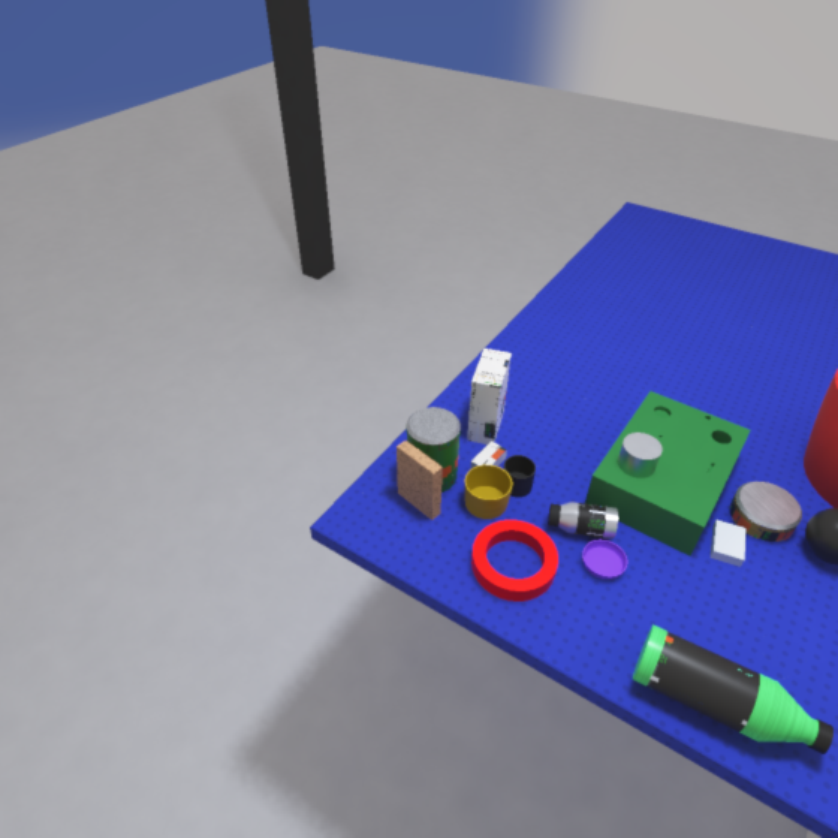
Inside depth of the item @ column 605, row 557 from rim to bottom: 1.1 centimeters
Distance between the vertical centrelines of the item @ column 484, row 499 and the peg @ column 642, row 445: 20.6 centimeters
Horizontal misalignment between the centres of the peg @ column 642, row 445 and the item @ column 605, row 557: 13.4 centimeters
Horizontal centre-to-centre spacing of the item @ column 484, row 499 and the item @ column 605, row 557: 17.9 centimeters
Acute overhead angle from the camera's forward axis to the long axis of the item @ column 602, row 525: 80°
